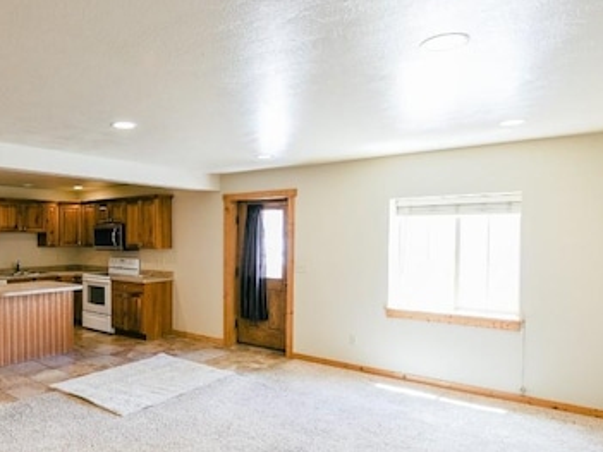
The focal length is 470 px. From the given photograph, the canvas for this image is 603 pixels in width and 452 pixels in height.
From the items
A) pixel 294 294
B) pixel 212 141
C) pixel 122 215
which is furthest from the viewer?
pixel 122 215

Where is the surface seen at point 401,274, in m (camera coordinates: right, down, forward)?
(1.05, 0.56, 5.59)

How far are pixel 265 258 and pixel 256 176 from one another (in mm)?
1120

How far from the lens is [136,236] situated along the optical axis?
24.2 ft

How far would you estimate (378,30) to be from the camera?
7.03 feet

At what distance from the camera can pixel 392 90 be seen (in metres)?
3.04

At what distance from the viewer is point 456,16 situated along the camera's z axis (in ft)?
6.79

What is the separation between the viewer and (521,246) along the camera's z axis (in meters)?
4.90

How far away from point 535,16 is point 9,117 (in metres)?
3.17

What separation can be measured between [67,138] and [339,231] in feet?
10.5

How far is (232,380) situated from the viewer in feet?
16.4

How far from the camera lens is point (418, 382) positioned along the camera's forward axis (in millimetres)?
5272

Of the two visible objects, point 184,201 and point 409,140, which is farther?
point 184,201

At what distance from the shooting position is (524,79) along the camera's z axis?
118 inches

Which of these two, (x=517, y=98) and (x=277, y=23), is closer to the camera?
(x=277, y=23)

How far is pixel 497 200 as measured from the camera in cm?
510

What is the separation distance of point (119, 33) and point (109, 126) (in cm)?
175

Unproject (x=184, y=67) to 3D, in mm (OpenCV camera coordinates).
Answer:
(-617, -810, 2447)

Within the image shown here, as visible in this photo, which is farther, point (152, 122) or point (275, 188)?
point (275, 188)

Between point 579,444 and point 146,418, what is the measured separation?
3377 mm

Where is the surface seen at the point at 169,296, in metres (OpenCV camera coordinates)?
(-2.13, 1.12, 7.22)

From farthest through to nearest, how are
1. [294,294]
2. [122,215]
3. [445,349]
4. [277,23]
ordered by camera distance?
[122,215]
[294,294]
[445,349]
[277,23]

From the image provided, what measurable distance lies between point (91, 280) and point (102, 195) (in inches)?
66.6
